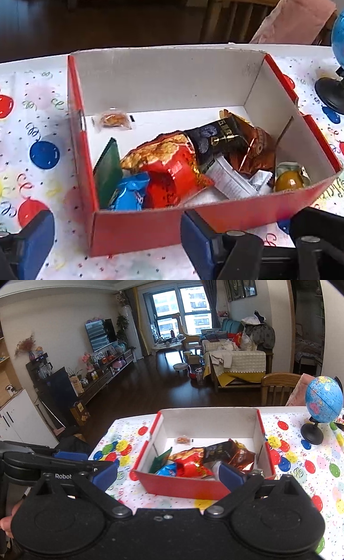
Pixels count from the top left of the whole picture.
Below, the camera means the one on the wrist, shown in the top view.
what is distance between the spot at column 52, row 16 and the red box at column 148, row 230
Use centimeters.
193.0
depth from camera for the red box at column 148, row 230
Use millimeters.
309
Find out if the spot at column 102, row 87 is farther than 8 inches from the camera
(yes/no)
yes
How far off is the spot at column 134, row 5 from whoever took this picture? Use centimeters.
212.0
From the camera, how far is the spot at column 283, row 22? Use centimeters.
96.7
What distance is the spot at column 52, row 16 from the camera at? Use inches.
75.0
